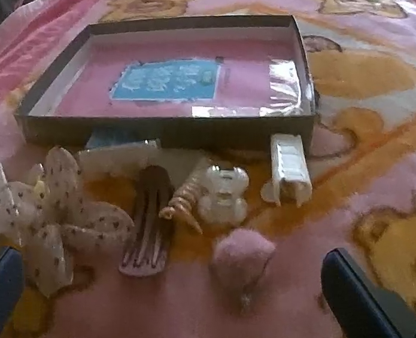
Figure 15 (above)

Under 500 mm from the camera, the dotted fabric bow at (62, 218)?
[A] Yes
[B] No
A
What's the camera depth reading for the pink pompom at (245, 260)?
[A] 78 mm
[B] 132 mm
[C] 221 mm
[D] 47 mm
C
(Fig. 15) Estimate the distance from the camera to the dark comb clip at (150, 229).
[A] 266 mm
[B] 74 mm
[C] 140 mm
A
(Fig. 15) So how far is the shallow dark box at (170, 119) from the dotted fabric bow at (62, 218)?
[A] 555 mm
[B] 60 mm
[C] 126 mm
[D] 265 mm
C
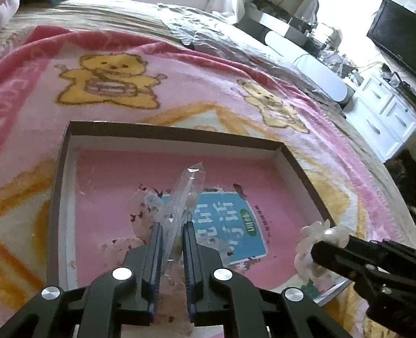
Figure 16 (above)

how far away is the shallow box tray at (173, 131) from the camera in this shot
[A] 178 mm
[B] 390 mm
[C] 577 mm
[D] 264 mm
D
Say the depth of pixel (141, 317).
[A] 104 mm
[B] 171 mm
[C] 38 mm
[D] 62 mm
D
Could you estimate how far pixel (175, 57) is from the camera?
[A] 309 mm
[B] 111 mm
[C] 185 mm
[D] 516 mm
D
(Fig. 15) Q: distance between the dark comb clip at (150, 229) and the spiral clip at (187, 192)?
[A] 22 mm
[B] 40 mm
B
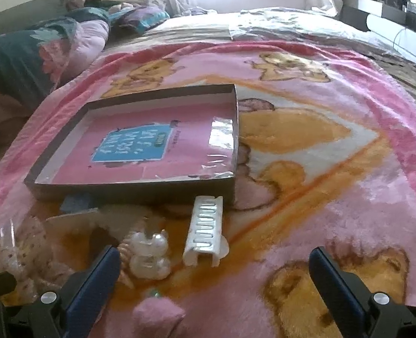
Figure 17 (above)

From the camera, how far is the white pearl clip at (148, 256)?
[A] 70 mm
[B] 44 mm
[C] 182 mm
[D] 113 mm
C
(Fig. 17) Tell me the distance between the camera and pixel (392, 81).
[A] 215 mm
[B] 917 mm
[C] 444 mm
C
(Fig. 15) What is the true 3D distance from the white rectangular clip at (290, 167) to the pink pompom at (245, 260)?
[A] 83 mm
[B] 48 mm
A
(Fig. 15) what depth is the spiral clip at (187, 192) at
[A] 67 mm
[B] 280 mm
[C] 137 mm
B
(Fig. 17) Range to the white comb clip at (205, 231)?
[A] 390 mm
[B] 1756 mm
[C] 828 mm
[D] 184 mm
D
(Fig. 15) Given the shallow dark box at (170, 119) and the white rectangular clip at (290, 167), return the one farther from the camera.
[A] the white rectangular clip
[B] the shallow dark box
B
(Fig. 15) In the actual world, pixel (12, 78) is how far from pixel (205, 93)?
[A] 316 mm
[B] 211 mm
A
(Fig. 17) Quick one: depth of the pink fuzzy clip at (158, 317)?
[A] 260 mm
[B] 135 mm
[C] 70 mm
B
